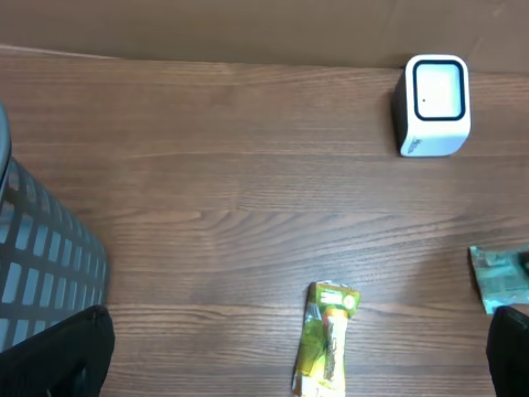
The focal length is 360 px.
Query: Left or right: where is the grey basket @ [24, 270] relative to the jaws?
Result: Left
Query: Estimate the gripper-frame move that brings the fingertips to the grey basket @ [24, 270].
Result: Left by 0.198 m / down by 0.088 m / forward by 0.139 m
